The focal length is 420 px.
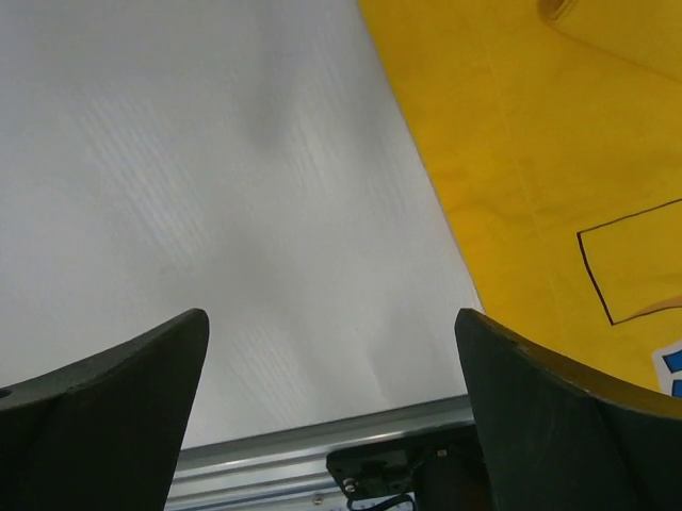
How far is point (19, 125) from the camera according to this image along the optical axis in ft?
0.661

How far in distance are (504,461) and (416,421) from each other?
0.239m

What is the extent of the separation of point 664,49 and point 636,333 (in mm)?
184

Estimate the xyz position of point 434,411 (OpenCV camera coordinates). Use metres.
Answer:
(0.073, 0.120, 0.328)

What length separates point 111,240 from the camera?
9.38 inches

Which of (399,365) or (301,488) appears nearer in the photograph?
(399,365)

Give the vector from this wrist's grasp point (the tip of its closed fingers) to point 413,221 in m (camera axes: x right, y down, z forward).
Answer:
(0.044, -0.040, 0.079)

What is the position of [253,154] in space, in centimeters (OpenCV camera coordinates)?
(-4.4, -5.2, 20.9)

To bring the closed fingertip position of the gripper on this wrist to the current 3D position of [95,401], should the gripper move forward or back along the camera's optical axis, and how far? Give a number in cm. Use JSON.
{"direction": "back", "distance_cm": 6.9}

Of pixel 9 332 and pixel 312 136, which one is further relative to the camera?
pixel 9 332

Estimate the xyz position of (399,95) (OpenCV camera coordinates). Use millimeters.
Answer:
(27, -75, 191)

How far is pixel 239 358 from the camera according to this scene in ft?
0.960

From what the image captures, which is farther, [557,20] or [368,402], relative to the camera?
[368,402]

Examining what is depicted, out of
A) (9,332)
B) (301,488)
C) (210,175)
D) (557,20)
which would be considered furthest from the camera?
(301,488)

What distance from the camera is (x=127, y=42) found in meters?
0.180

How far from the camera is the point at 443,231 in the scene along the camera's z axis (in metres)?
0.232

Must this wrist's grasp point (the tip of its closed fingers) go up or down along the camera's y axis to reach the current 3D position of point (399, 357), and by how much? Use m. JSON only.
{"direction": "down", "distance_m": 0.048}

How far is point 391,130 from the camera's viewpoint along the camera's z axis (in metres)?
0.201

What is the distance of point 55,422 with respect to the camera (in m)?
0.069

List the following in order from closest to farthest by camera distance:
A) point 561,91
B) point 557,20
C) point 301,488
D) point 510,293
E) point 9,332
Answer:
1. point 557,20
2. point 561,91
3. point 510,293
4. point 9,332
5. point 301,488

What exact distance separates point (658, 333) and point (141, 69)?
13.47 inches

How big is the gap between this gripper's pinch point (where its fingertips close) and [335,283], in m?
0.105

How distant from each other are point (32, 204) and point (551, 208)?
0.924 feet

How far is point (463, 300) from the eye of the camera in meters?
0.259

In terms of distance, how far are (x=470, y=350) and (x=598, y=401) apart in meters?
0.062

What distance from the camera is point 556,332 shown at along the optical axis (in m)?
0.274

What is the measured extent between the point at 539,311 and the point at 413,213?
111 millimetres
